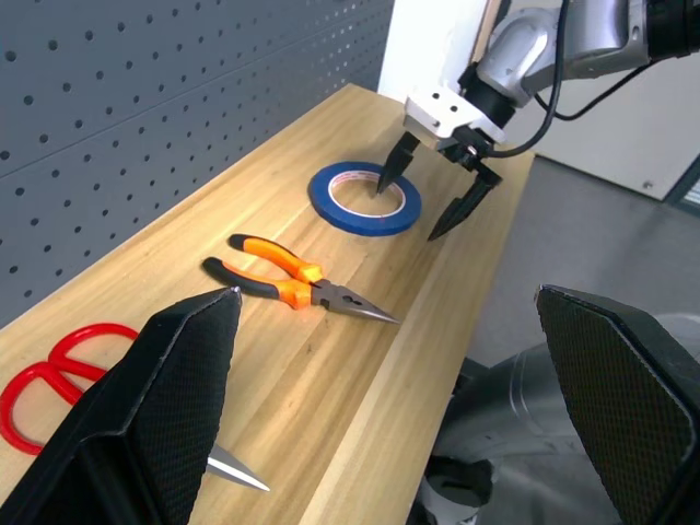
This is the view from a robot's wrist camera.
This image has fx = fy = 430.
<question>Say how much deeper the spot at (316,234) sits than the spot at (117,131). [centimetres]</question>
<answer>Approximately 10.0 cm.</answer>
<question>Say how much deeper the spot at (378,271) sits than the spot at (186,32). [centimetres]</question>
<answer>Approximately 6.6 cm.</answer>
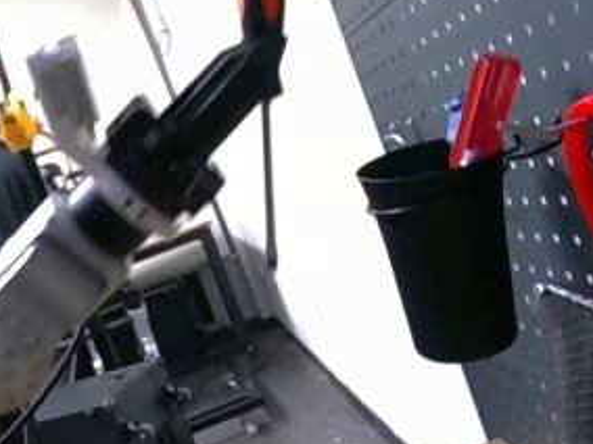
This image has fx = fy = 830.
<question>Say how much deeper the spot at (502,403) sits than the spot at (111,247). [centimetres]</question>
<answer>Approximately 30.4 cm.</answer>
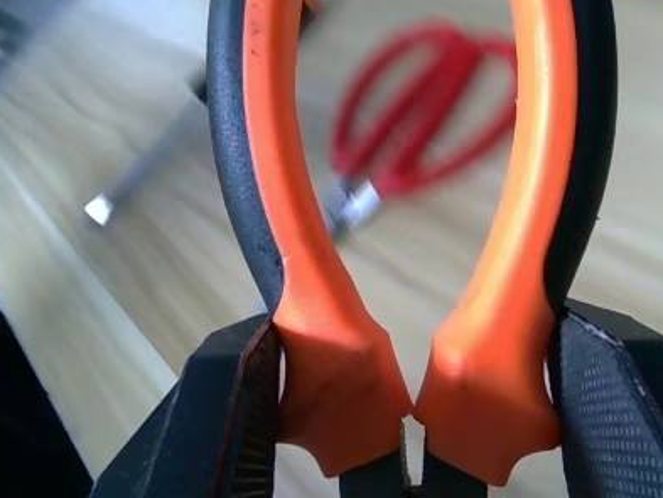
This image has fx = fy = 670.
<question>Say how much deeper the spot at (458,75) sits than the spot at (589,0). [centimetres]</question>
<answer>Approximately 19.4 cm.</answer>
